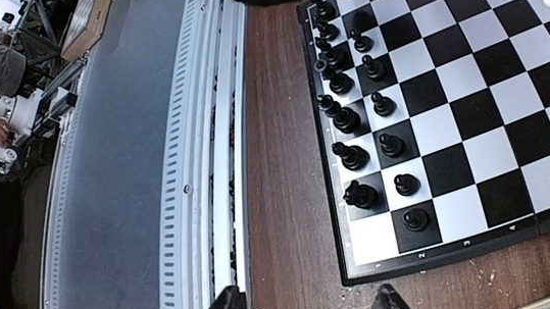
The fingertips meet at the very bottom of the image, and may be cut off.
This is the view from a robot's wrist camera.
| the board at pixel (504, 125) forward distance from tips along the gripper's axis | 0.128 meters |
| the board at pixel (504, 125) L/R of the gripper | right |
